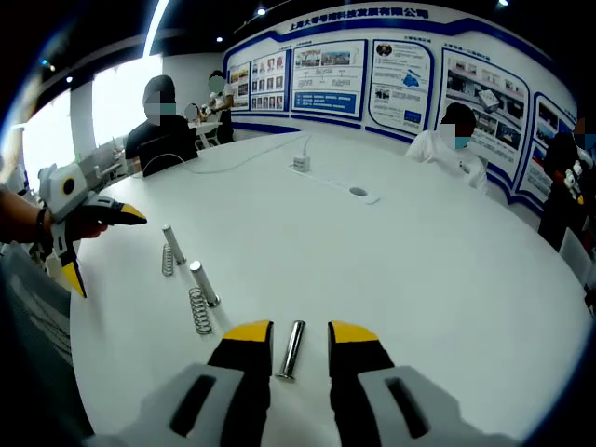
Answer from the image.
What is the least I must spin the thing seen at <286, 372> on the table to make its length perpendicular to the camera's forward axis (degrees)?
Roughly 75 deg.
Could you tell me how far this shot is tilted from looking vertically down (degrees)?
Roughly 55 deg.
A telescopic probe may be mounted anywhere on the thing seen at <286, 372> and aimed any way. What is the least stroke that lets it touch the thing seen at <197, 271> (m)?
Roughly 0.080 metres.
